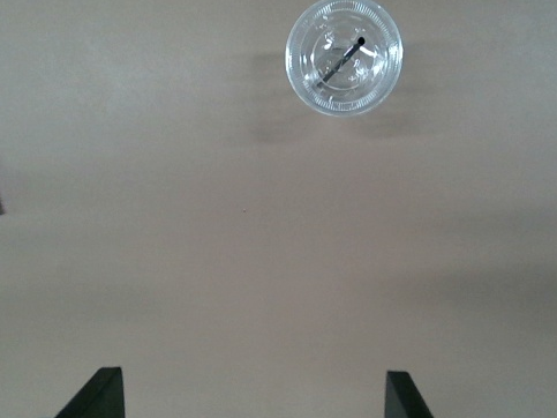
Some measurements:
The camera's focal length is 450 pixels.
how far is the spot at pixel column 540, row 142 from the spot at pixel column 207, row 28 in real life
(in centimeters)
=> 40.5 cm
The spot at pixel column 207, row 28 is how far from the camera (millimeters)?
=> 518 mm
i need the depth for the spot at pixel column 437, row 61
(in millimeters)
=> 500 mm
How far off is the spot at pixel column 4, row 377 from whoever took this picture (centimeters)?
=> 63.7 cm
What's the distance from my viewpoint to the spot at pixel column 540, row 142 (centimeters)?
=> 50.5 cm
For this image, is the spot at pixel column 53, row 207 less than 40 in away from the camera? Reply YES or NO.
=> YES
